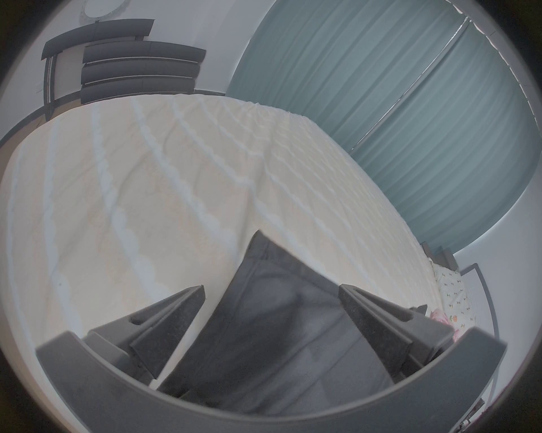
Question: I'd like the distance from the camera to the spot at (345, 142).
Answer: 1149 mm

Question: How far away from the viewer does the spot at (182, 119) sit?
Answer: 221 mm

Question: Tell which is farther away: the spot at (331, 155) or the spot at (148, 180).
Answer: the spot at (331, 155)

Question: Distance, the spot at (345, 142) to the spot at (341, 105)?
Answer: 345 mm

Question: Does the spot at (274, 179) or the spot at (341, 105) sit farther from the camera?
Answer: the spot at (341, 105)

